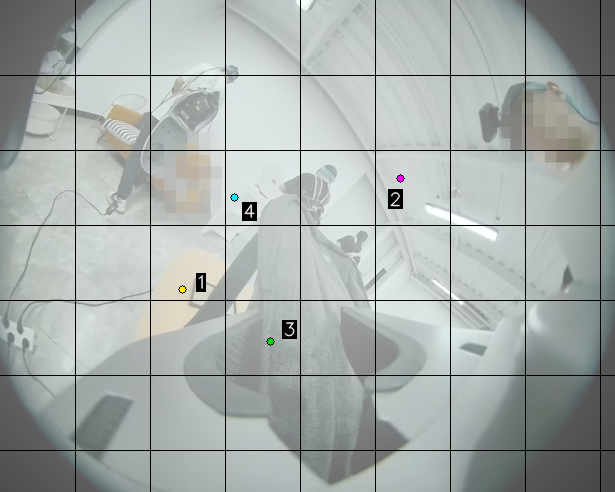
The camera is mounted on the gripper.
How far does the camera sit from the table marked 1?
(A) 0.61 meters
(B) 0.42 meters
(B)
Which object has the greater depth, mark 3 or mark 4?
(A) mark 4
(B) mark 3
(A)
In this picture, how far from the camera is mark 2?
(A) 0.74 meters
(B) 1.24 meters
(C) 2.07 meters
(C)
